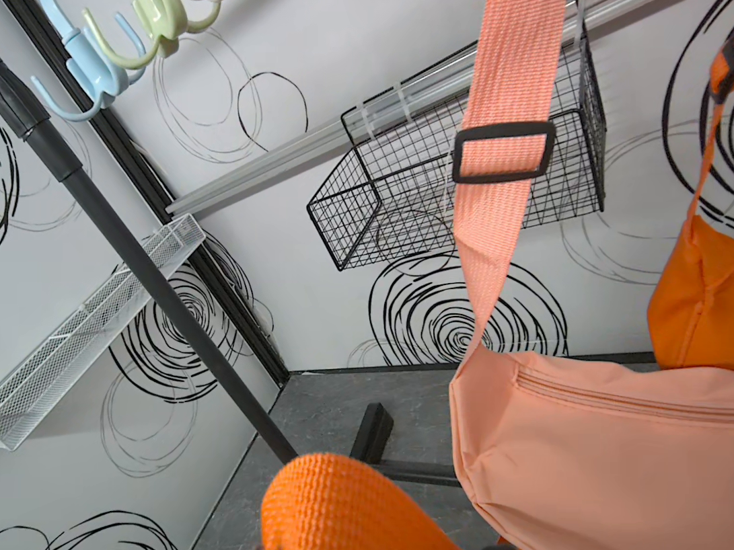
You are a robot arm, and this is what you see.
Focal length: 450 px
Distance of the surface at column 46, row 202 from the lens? 65.4 centimetres
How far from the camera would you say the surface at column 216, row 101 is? 69.4 centimetres
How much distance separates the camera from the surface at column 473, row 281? 30.5 centimetres
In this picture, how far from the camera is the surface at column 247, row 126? 70.4 centimetres
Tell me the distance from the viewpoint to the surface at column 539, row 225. 65.5 centimetres
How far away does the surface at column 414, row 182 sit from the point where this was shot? 64.2 centimetres
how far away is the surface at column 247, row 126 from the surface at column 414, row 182 27.6 centimetres
